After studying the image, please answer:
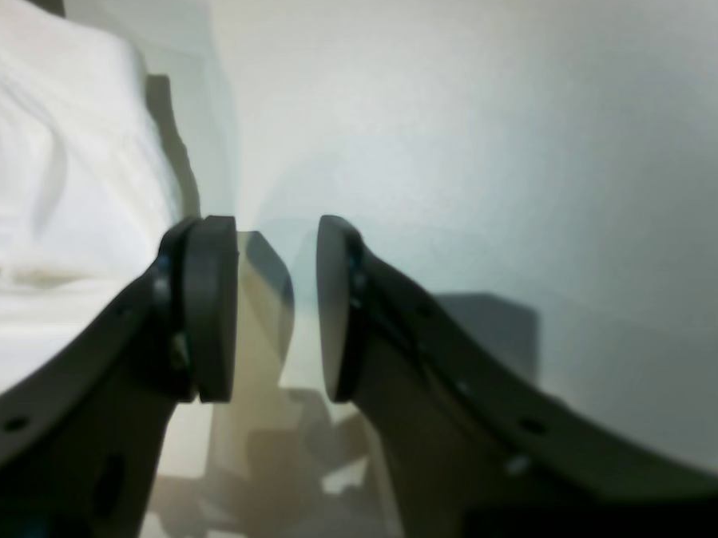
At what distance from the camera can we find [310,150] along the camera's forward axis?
0.443 ft

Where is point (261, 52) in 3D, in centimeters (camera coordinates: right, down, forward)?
(-3.1, -6.8, 13.4)

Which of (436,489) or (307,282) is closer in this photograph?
(436,489)

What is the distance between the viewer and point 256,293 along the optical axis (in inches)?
5.56

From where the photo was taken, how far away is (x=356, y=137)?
13.4 centimetres

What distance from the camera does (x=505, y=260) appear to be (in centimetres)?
13.3

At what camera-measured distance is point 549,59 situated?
0.128 m

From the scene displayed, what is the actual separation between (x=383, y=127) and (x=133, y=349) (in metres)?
0.095

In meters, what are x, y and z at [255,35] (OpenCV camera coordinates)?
(-0.032, -0.073, 0.133)

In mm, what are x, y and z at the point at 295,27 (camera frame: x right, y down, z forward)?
(-20, -74, 132)

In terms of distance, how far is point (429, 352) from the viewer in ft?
0.235

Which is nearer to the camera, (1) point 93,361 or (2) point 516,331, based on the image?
(1) point 93,361

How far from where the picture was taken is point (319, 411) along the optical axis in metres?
0.143

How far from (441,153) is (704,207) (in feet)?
0.227

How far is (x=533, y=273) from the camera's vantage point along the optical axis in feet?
0.436

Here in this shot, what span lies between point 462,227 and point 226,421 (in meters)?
0.100

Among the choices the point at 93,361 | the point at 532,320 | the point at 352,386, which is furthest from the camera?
the point at 532,320

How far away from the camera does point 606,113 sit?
5.05 inches

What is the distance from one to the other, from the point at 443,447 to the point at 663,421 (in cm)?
9.7

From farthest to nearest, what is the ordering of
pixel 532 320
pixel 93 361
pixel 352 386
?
pixel 532 320 → pixel 352 386 → pixel 93 361

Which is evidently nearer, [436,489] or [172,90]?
[436,489]

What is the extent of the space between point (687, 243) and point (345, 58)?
107mm

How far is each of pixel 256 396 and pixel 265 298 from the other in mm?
34
